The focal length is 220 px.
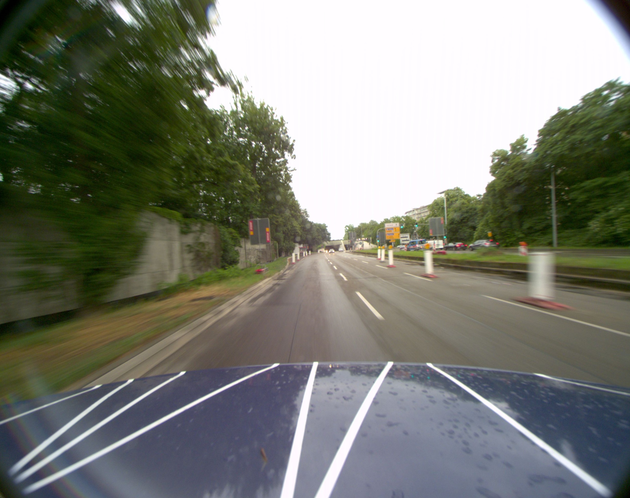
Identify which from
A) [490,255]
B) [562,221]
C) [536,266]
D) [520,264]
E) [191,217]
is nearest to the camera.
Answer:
[536,266]

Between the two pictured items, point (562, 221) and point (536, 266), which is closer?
point (536, 266)

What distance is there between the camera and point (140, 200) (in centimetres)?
591

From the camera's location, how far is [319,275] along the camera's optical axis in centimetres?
1405

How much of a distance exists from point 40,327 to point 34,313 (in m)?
0.68

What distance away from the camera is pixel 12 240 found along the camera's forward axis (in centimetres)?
736

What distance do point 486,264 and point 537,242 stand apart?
2869 centimetres

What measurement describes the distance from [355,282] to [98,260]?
8949mm

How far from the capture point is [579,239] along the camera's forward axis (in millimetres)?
25358

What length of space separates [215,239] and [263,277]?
20.3 feet

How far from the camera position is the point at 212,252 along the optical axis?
1604cm

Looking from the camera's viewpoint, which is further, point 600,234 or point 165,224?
point 600,234

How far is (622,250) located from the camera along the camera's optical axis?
65.4 ft

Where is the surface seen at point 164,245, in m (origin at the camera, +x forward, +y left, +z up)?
(10.85, 7.45, 0.30)

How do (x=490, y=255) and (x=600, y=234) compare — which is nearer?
(x=490, y=255)

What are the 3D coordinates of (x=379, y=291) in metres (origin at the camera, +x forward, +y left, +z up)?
(8.48, -2.41, -1.53)

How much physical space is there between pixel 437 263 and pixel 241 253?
2153 cm

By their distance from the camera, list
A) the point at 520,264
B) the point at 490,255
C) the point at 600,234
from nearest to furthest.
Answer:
the point at 520,264 < the point at 490,255 < the point at 600,234

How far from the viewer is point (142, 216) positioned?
610 cm

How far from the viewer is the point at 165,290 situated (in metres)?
10.7

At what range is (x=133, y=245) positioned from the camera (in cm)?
558

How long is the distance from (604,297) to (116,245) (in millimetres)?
13760

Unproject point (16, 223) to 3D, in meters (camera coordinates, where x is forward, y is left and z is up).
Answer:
(7.45, 10.11, 0.94)
